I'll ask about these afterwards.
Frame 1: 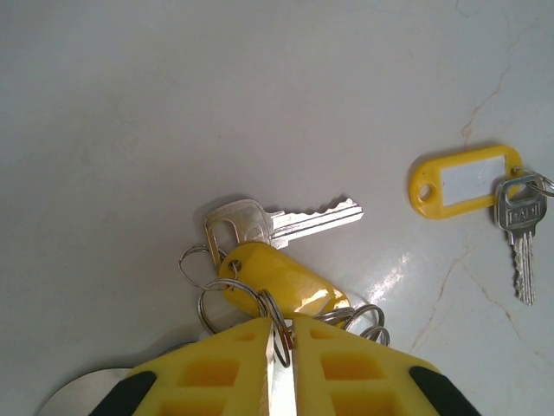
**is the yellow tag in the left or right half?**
Right.

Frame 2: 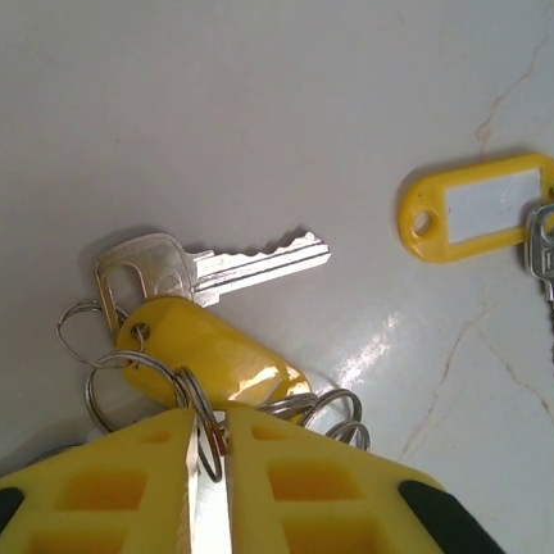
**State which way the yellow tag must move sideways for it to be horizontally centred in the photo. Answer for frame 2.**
Left.

